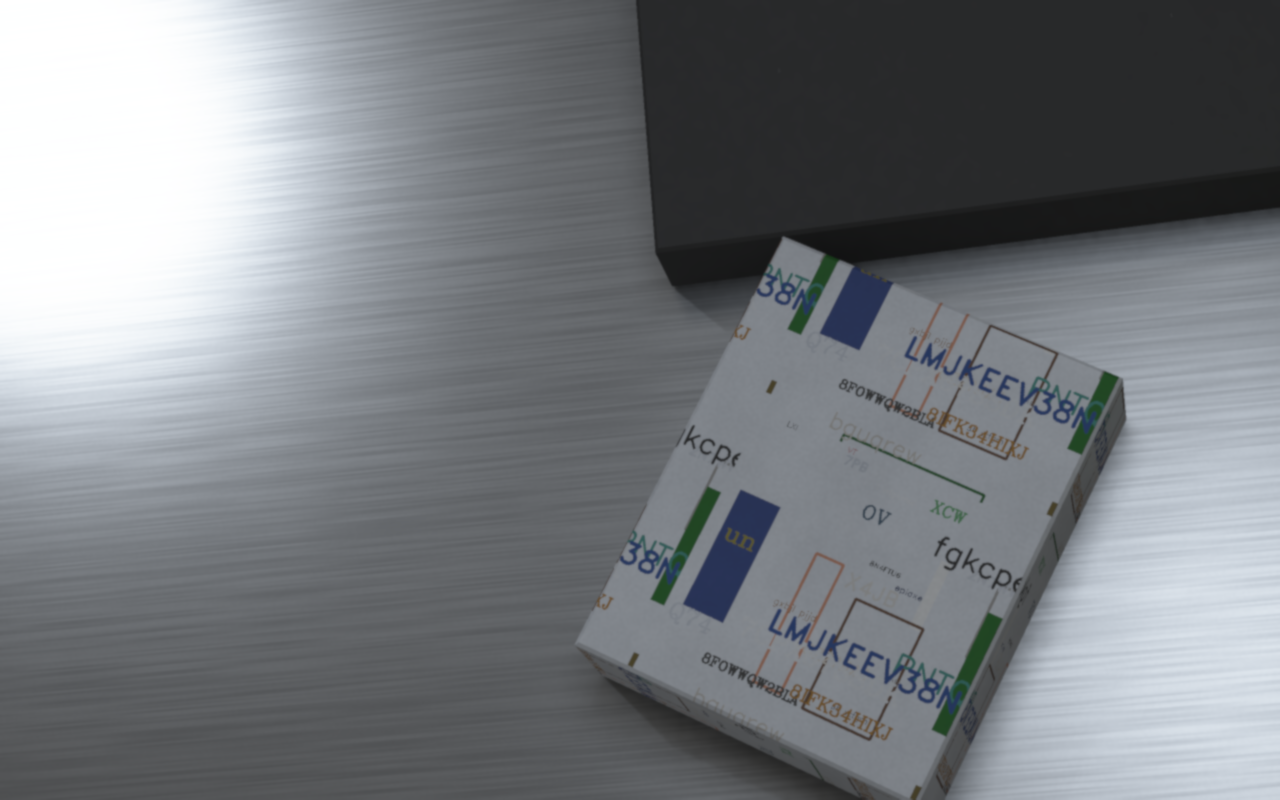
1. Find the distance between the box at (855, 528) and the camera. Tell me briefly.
59.5 cm.
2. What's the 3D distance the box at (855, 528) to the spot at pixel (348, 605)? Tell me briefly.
My estimate is 11.7 cm.
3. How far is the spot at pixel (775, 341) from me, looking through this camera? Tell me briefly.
Depth: 61.0 cm.
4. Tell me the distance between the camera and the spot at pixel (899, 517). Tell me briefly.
Somewhere near 59.4 cm.
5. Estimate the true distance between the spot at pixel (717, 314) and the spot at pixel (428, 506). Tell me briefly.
Estimated: 7.6 cm.
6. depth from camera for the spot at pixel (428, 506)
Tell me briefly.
The depth is 64.5 cm.
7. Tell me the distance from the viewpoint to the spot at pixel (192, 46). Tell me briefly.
Depth: 69.0 cm.
